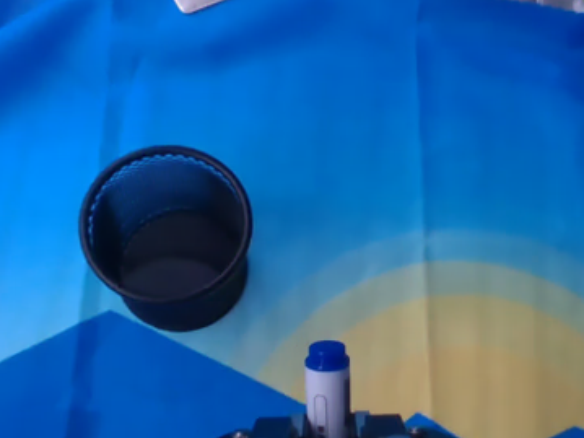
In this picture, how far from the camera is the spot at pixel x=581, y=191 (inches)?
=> around 20.4 inches
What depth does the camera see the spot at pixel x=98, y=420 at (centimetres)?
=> around 45.0 centimetres
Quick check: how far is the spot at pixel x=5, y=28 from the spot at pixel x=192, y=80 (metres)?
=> around 0.128 metres
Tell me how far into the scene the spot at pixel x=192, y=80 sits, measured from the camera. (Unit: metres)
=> around 0.529 metres
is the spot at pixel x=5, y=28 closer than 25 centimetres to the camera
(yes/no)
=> no
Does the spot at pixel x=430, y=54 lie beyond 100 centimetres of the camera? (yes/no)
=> no
